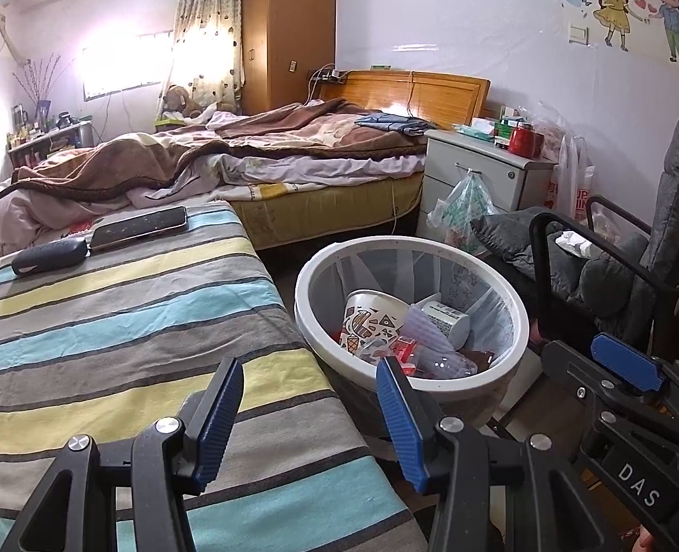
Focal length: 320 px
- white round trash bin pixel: column 517, row 312
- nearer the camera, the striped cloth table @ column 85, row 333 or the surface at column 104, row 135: striped cloth table @ column 85, row 333
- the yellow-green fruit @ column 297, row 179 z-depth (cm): No yellow-green fruit in view.
